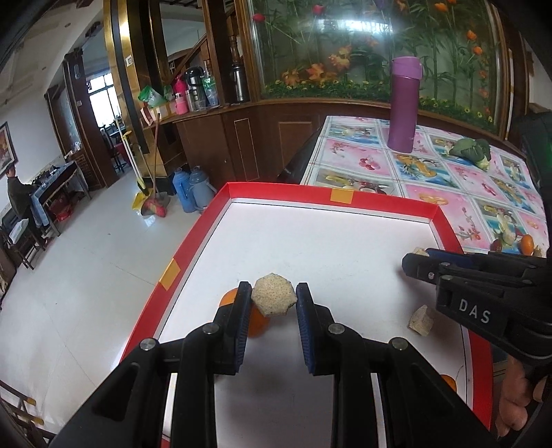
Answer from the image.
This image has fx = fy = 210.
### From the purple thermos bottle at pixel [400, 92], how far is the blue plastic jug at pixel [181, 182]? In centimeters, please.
150

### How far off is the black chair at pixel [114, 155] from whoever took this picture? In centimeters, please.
270

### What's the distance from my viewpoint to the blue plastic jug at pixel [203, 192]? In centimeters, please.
148

